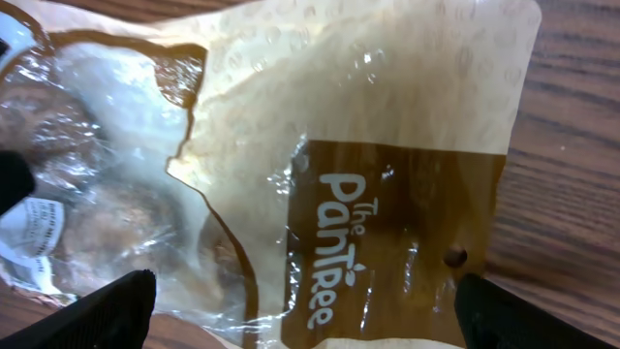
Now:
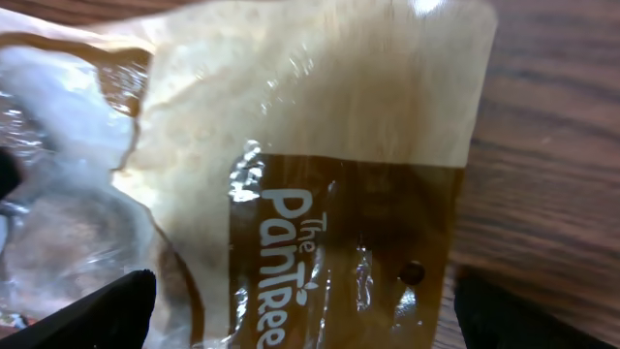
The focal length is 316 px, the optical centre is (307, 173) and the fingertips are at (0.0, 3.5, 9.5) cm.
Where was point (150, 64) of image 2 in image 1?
[205, 58]
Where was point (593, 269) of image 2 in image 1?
[601, 271]
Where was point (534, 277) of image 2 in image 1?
[543, 275]
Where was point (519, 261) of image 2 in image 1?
[529, 259]
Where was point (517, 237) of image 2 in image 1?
[530, 237]
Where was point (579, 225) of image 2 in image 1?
[589, 228]
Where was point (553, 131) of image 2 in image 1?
[570, 140]
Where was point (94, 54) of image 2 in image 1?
[151, 49]
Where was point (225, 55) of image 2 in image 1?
[283, 49]
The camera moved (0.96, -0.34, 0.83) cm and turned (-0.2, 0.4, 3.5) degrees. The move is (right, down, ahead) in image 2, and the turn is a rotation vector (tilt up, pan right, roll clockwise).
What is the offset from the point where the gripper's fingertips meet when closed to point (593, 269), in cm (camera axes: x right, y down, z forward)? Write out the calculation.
Same point in image 1: (601, 271)
Lens distortion: small
Without the rotation = (601, 271) rotated by (0.2, -0.4, -3.5) degrees = (602, 251)
Parallax in y = 251 − 269 = -18 px
Pixels from centre = 251 − 173 = 78 px
Depth = (focal length × move down − pixels from centre × move ahead) ÷ parallax = (316 × (-0.34) − 78 × 0.83) ÷ (-18) = (-107.44 − 64.74) ÷ (-18) = -172.18 ÷ (-18) = 9.6 cm
Right of the camera ≈ 8.8 cm
Down from the camera ≈ 3.0 cm
Offset = (right, down, depth) − fingertips = (8.8, 3.0, 9.6) − (0.0, 3.5, 9.5) = (8.8, -0.5, 0.1) cm
Is that point where the fingertips would close? no
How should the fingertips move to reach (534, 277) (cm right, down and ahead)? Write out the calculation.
Same point in image 1: (543, 275)
Lens distortion: small
Without the rotation = (543, 275) rotated by (0.2, -0.4, -3.5) degrees = (545, 259)
Parallax in y = 259 − 277 = -18 px
Pixels from centre = 259 − 173 = 86 px
Depth = (focal length × move down − pixels from centre × move ahead) ÷ parallax = (316 × (-0.34) − 86 × 0.83) ÷ (-18) = (-107.44 − 71.38) ÷ (-18) = -178.82 ÷ (-18) = 9.9 cm
Right of the camera = (x − centre x) × depth ÷ focal length = (534 − 307) × 9.9 ÷ 316 = 7.1 cm
Down from the camera = (y − centre y) × depth ÷ focal length = (277 − 173) × 9.9 ÷ 316 = 3.3 cm
Offset = (right, down, depth) − fingertips = (7.1, 3.3, 9.9) − (0.0, 3.5, 9.5) = (7.1, -0.2, 0.4) cm
Is that point where the fingertips would close? no
